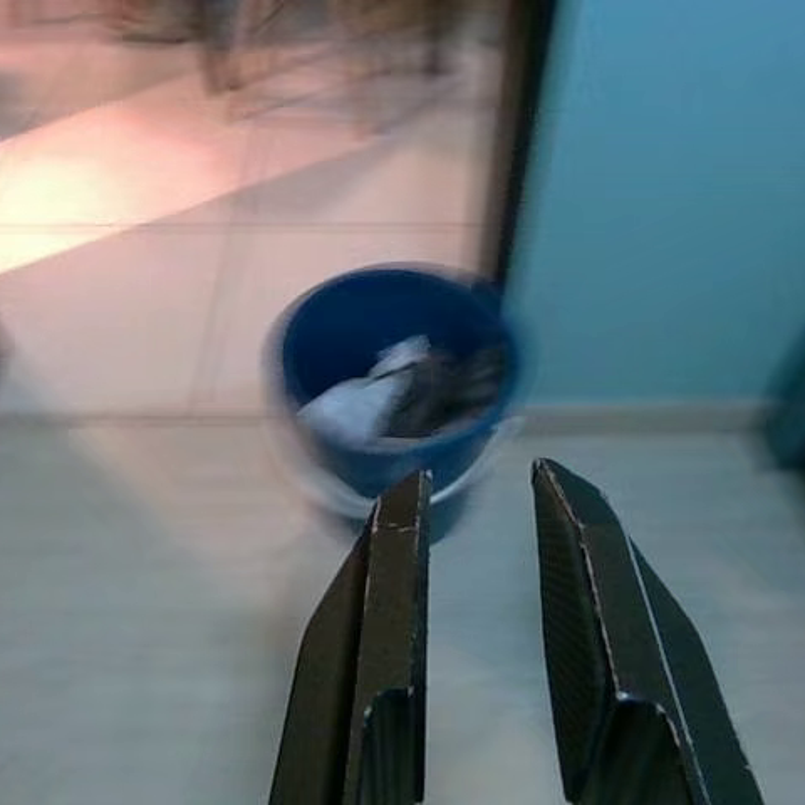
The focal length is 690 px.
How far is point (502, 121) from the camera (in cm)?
73.0
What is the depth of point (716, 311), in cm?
85.6
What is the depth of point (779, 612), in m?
0.853
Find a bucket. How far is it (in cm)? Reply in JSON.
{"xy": [363, 311], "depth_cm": 87.5}
